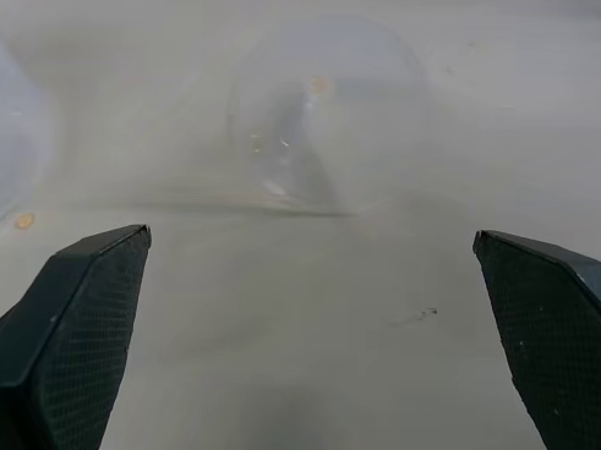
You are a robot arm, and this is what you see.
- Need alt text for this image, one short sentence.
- Two dark textured gripper fingers over a pale grey surface with clear round objects on it.
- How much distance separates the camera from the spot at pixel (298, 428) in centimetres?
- Roughly 9.8 centimetres.
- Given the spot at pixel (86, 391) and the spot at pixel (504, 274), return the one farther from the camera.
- I'd go with the spot at pixel (504, 274).
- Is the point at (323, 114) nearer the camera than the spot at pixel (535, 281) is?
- no
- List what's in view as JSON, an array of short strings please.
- ["two dark textured gripper fingers", "clear round object near the top", "partly visible clear round object at the left edge", "pale grey surface", "small dark mark on the surface"]
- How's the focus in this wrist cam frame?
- Soft and a bit blurry
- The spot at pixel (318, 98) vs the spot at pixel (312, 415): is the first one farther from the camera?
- yes
